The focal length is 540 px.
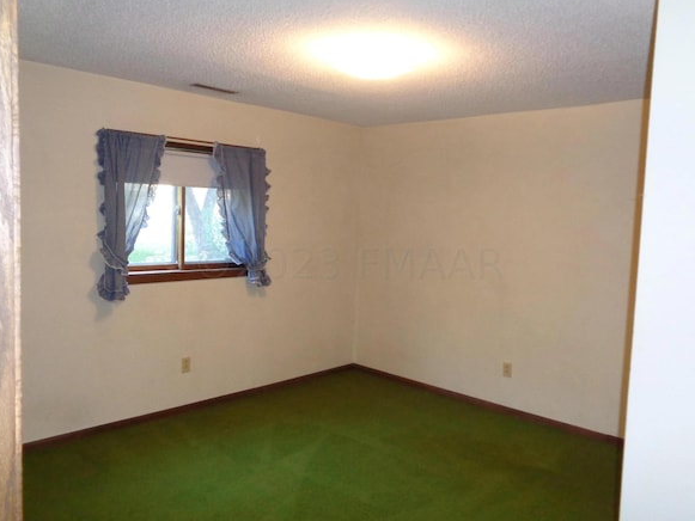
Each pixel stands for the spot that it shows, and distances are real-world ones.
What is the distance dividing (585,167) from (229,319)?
9.77 ft

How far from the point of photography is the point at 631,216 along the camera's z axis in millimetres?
3701

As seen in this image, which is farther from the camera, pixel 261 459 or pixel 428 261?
pixel 428 261

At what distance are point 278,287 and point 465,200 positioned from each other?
1.79m

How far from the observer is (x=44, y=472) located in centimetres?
313

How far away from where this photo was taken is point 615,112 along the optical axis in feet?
12.2

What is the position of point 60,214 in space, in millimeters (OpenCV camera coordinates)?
(-1830, -293, 3445)

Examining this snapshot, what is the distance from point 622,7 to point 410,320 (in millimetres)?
3335

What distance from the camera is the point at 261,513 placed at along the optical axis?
281cm

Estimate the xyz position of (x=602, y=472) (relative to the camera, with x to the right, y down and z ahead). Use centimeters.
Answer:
(159, 133, 335)

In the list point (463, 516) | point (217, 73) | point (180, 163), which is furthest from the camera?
point (180, 163)

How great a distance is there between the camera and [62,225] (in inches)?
136

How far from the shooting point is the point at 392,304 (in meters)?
5.16

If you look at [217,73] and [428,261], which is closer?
[217,73]

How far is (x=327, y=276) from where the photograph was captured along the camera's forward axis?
5.17m

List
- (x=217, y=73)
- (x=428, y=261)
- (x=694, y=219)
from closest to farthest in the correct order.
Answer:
(x=694, y=219) → (x=217, y=73) → (x=428, y=261)

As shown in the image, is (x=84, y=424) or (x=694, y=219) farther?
(x=84, y=424)

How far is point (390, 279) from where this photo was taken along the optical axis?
5184mm

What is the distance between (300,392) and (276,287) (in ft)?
3.11

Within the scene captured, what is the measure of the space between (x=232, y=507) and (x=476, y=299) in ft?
8.44

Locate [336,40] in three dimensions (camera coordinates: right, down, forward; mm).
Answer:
(-52, -1077, 2634)

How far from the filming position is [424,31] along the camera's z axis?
247 cm

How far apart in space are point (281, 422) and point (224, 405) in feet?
1.90
